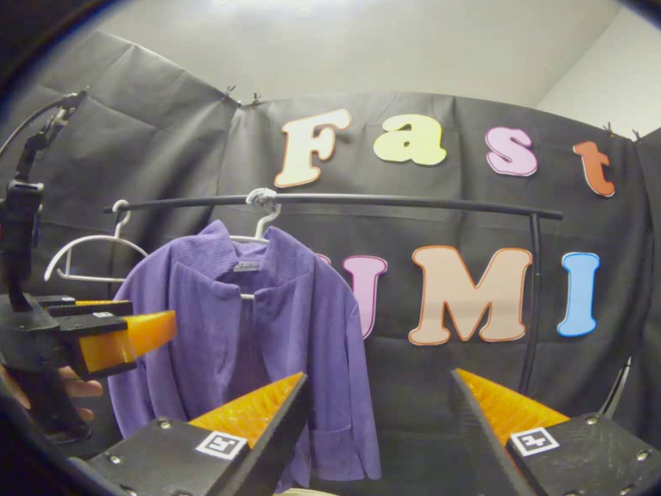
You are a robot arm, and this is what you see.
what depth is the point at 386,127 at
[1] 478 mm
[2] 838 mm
[2] 838 mm
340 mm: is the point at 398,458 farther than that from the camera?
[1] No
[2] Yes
[2] Yes
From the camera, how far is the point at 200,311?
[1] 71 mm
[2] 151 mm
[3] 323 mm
[3] 323 mm
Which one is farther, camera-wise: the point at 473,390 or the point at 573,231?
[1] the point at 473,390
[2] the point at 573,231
[2] the point at 573,231
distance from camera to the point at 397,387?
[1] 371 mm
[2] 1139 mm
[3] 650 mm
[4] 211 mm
[3] 650 mm
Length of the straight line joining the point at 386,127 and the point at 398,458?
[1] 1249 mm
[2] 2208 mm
[1] 1249 mm
